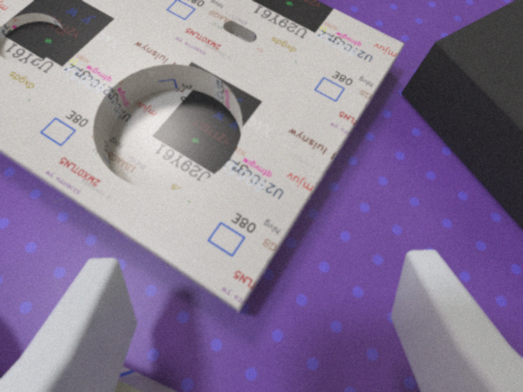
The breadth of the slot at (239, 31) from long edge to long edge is 0.005 m.
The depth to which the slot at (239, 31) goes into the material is 0.006 m.
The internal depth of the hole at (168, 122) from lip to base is 0.013 m.
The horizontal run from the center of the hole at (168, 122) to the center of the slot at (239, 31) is 0.045 m.
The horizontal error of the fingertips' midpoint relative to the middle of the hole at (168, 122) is 0.061 m.
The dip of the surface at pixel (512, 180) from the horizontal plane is 90°.
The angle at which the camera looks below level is 69°.
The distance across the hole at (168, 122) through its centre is 0.047 m.
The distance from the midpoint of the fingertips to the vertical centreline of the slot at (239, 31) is 0.093 m.
